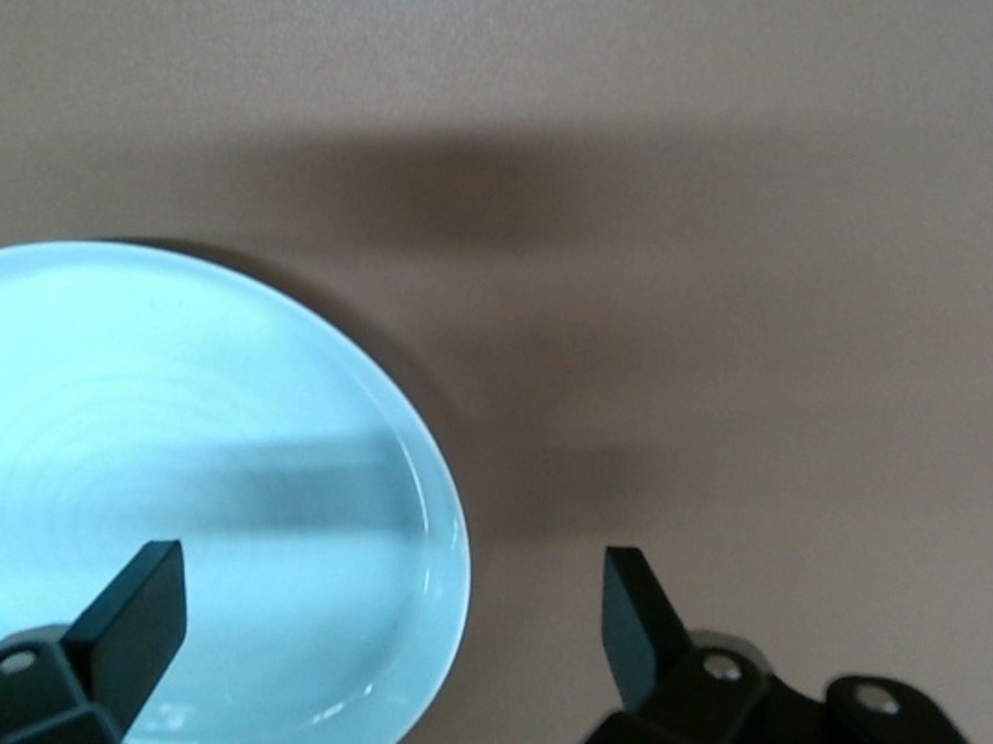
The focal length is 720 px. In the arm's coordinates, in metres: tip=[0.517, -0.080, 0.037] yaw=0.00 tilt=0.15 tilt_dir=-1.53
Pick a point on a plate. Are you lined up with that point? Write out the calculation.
Plate: at (111, 468)
Going straight down, the gripper lands at: (406, 479)
Gap right in the image: about -0.083 m
Gap up in the image: about 0.004 m
Image right, in the arm's axes = (cos(yaw), sin(yaw)) = (cos(0.00), sin(0.00)) = (1.000, 0.000)
Image up, in the arm's axes = (-sin(yaw), cos(yaw)) = (0.000, 1.000)
Move = gap right * image right + gap up * image up = -0.083 * (1.000, 0.000) + 0.004 * (0.000, 1.000) = (-0.083, 0.004) m
Target = tip + move = (0.517, -0.080) + (-0.083, 0.004) = (0.434, -0.076) m
Distance to move = sqrt((-0.083)^2 + 0.004^2) = 0.083 m
Lined up (within 0.02 m)? 0.083 >= 0.02, so no
